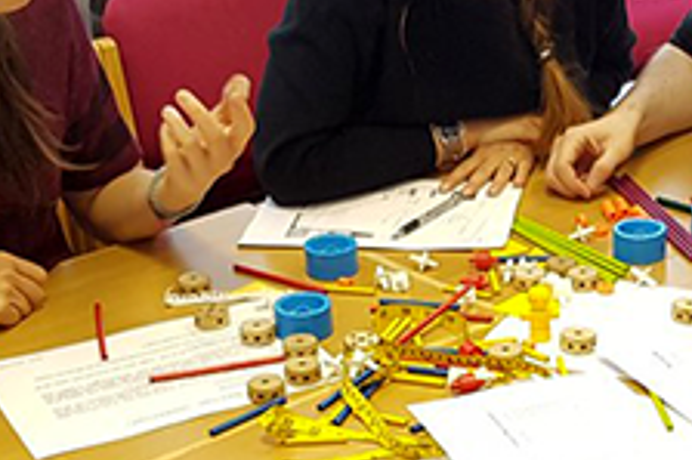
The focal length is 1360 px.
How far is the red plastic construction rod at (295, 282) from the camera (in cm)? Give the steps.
Edge pixels: (232, 269), (374, 295)
True size: about 16.9 cm
Apparent size = sqrt((374 - 232)^2 + (295 - 269)^2) = 144 px
Distance from the camera = focal length * true size / apparent size = 1360 * 16.9 / 144 = 159.6 cm
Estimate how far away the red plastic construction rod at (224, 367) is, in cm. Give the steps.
Edge pixels: (147, 380), (285, 358)
True size: about 14.4 cm
Apparent size = sqrt((285 - 147)^2 + (380 - 358)^2) = 140 px
Distance from the camera = focal length * true size / apparent size = 1360 * 14.4 / 140 = 139.9 cm
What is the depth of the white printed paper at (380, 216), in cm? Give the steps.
Edge pixels: (251, 218), (516, 218)
True size: about 34.2 cm
Apparent size = 516 - 251 = 265 px
Distance from the camera = focal length * true size / apparent size = 1360 * 34.2 / 265 = 175.5 cm
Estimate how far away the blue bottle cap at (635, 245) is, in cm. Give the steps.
Edge pixels: (611, 241), (667, 241)
True size: about 6.5 cm
Apparent size = 667 - 611 = 56 px
Distance from the camera = focal length * true size / apparent size = 1360 * 6.5 / 56 = 157.9 cm
